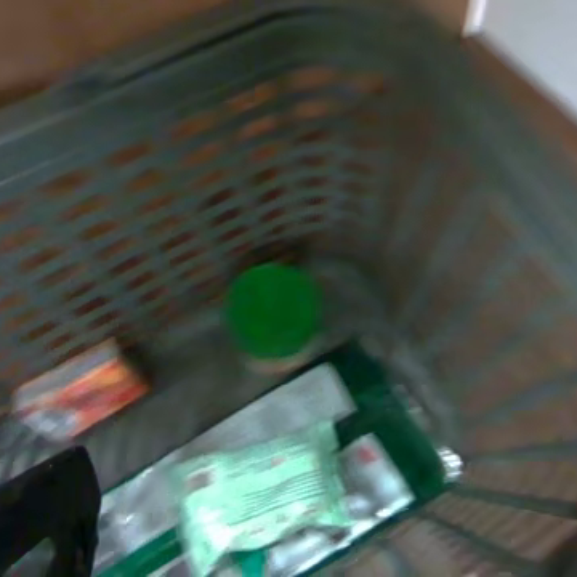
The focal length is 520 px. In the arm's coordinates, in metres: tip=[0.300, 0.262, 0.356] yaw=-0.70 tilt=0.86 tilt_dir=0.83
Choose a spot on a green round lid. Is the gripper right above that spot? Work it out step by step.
Green round lid: at (273, 298)
Spot straight below the gripper: (334, 499)
Offset right in the image ≈ -0.050 m
Offset up in the image ≈ 0.138 m
Image right, in the arm's axes = (cos(yaw), sin(yaw)) = (cos(-0.70), sin(-0.70)) = (0.765, -0.644)
Image up, in the arm's axes = (-sin(yaw), cos(yaw)) = (0.644, 0.765)
Move = offset right * image right + offset up * image up = -0.050 * (0.765, -0.644) + 0.138 * (0.644, 0.765) = (0.051, 0.138) m
Target = tip + move = (0.300, 0.262) + (0.051, 0.138) = (0.351, 0.400) m
Distance to move = sqrt(0.051^2 + 0.138^2) = 0.147 m
Lined up (within 0.02 m)? 0.147 >= 0.02, so no
